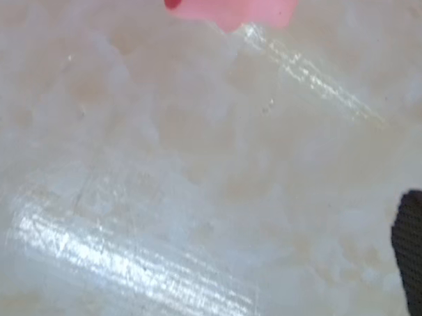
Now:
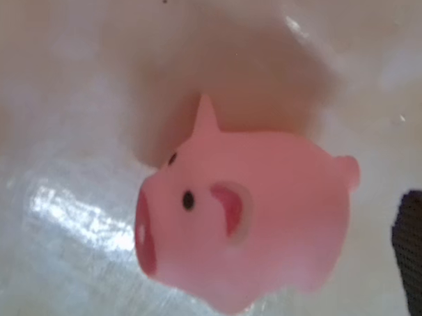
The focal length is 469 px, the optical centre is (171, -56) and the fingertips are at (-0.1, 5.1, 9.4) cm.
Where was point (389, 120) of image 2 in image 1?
out of view
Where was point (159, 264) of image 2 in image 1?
out of view
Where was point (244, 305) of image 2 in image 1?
[236, 24]
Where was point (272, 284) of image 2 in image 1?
[255, 8]
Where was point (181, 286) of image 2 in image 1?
[194, 11]
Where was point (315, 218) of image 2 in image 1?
out of view
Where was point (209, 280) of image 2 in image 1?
[214, 3]
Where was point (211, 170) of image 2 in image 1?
out of view
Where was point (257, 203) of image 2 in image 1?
out of view
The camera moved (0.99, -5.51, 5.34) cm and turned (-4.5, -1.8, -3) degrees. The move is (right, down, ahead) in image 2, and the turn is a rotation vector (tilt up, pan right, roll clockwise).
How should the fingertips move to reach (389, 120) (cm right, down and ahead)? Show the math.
Match in image 1: out of view, so can't triangulate
Estimated depth ≈ 12.2 cm
Right of the camera ≈ 5.7 cm
Down from the camera ≈ 4.3 cm
From the fingertips = (right, down, depth) − fingertips = (5.7, 4.3, 12.2) − (-0.1, 5.1, 9.4) = (5.8, -0.8, 2.8) cm
Between the fingers? no
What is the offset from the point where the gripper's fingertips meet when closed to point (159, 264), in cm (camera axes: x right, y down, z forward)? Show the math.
Match in image 1: out of view, so can't triangulate
Estimated depth ≈ 9.3 cm
Right of the camera ≈ -0.2 cm
Down from the camera ≈ 6.0 cm
From the fingertips = (right, down, depth) − fingertips = (-0.2, 6.0, 9.3) − (-0.1, 5.1, 9.4) = (-0.1, 0.9, -0.1) cm
Between the fingers? yes
